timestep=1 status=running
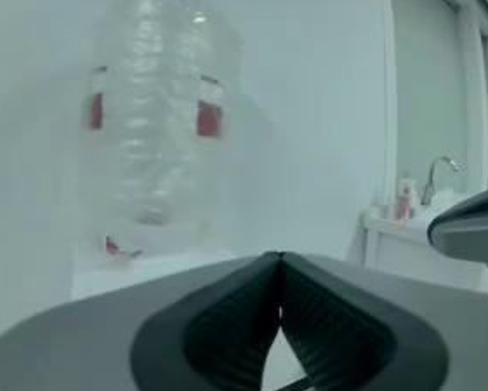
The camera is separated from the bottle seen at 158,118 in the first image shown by 0.363 m.
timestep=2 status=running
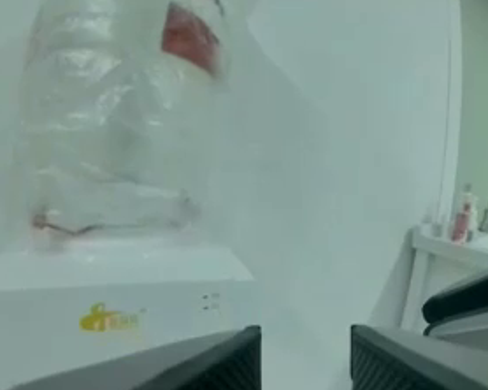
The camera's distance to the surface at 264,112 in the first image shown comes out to 0.760 m.
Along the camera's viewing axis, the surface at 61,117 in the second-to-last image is 0.535 m out.
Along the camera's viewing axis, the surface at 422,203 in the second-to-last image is 1.219 m out.
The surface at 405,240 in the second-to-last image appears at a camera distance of 0.890 m.
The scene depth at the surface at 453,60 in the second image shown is 0.758 m.
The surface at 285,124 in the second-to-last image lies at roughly 0.800 m from the camera.
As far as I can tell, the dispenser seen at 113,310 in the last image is 0.232 m from the camera.
